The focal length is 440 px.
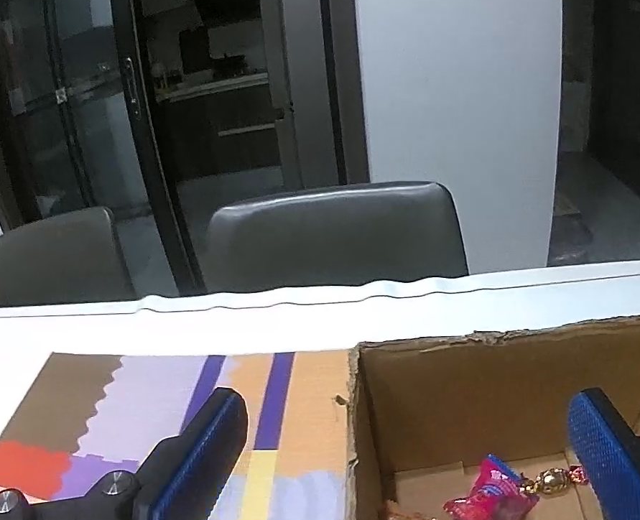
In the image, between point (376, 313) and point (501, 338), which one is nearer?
point (501, 338)

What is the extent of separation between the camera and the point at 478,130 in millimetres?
1208

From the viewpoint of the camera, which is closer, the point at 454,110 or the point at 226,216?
the point at 226,216

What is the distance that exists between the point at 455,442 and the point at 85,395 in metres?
0.448

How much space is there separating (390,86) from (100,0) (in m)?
1.068

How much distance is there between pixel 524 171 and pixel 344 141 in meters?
0.568

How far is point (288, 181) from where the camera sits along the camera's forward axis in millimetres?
1655

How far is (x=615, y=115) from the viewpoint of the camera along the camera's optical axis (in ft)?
8.181

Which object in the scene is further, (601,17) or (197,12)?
(197,12)

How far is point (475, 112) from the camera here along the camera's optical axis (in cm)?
118.1

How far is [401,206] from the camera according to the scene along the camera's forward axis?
61.3 cm

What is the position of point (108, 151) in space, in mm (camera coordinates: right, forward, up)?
(-811, 1496, 401)

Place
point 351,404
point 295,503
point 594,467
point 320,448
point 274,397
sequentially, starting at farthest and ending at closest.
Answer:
point 274,397 → point 320,448 → point 295,503 → point 351,404 → point 594,467

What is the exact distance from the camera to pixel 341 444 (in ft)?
1.248

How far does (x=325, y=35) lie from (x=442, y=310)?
988mm

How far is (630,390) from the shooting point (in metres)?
0.263

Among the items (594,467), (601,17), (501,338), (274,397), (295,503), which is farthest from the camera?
(601,17)

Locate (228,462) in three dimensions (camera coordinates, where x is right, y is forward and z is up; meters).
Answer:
(-0.023, 0.096, -0.047)

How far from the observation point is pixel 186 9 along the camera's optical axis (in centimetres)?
309.8

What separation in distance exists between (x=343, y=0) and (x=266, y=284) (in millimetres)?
863

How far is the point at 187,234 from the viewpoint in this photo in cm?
166.8

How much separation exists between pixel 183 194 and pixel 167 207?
1.806m

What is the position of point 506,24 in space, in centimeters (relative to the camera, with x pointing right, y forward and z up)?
(49.0, 103.5, 67.5)
